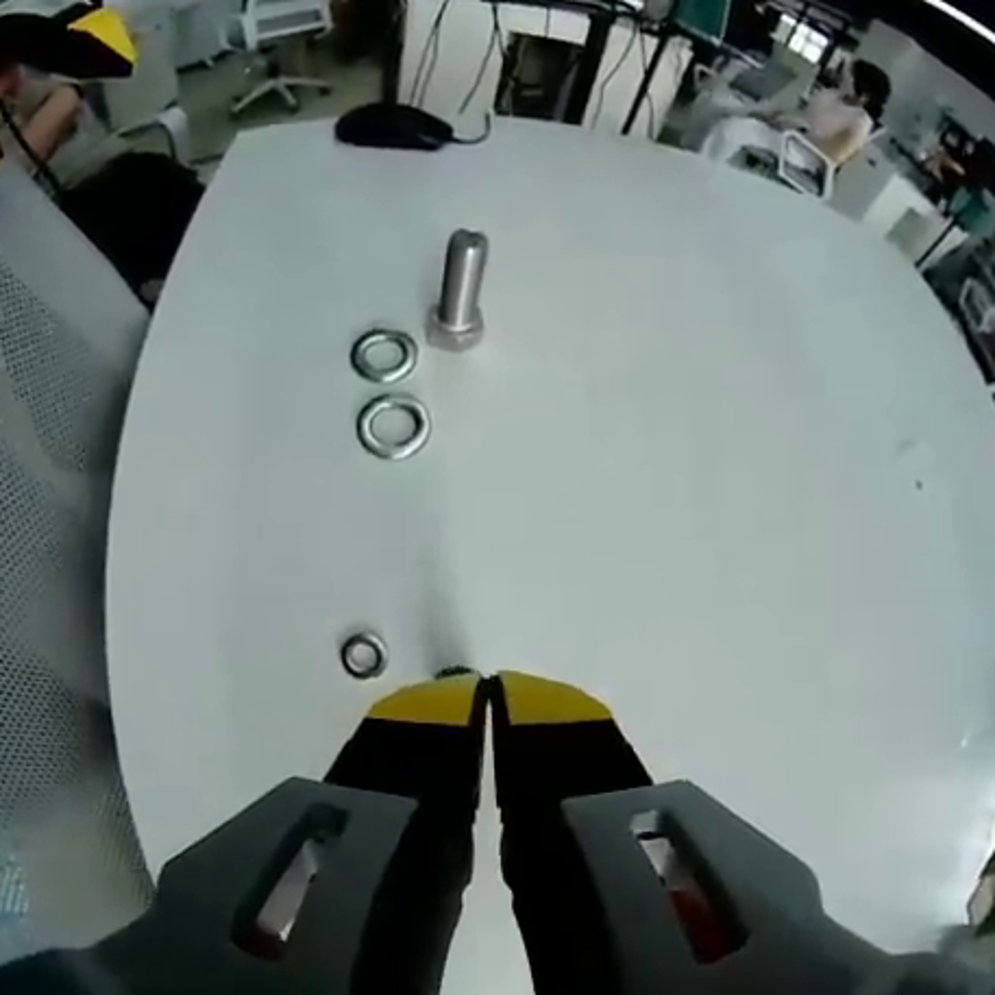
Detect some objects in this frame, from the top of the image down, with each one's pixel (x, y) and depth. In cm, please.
- black computer mouse: [386, 125]; 32.5 cm
- white office chair: [802, 166]; 130.3 cm
- silver metal bolt: [456, 323]; 23.3 cm
- silver metal washer: [408, 349]; 24.0 cm
- silver metal washer: [399, 451]; 21.4 cm
- silver metal washer: [362, 654]; 17.4 cm

